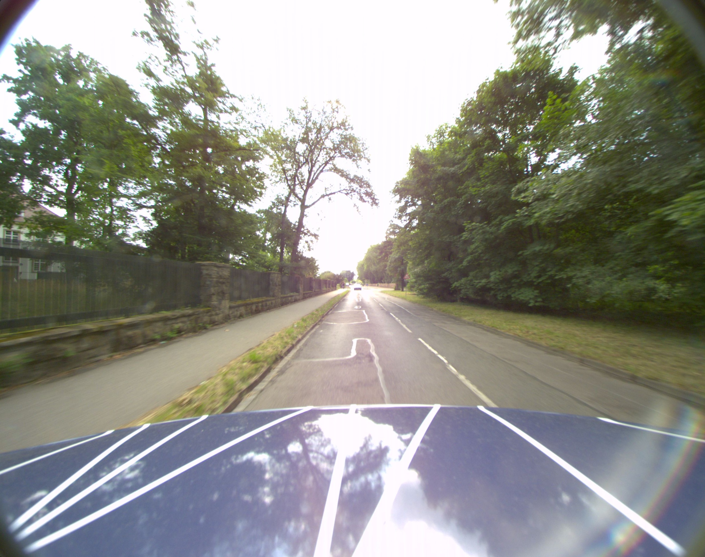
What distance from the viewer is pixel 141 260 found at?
468 inches

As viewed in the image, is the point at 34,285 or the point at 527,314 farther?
the point at 527,314

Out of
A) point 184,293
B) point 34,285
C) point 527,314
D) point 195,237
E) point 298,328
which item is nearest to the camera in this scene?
point 34,285

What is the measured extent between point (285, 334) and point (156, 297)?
3342 mm

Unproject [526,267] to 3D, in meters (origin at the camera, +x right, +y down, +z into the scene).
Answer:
(9.56, -0.75, 13.69)

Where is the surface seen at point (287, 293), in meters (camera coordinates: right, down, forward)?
(-4.62, 0.87, 17.30)

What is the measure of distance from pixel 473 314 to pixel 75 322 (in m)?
14.5

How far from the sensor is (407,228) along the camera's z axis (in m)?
20.9

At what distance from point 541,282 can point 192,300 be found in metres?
14.3

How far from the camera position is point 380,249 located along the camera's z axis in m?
60.4

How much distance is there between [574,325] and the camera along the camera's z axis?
9.73 meters

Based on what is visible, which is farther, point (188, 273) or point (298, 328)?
point (298, 328)

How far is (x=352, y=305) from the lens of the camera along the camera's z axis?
1792 cm

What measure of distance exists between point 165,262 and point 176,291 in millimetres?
5495

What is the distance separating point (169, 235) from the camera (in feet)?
40.3

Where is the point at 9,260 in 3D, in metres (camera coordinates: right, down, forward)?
(-4.79, -0.29, 3.44)

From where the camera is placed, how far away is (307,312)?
13691 mm

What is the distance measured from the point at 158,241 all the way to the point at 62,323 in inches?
392

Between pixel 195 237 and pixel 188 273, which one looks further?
pixel 195 237

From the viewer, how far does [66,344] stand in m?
3.87

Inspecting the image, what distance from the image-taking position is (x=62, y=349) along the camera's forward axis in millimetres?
3825

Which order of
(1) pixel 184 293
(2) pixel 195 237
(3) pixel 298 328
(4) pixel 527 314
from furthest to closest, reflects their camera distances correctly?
(4) pixel 527 314 > (2) pixel 195 237 > (3) pixel 298 328 > (1) pixel 184 293

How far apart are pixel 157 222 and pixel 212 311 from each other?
7446 mm
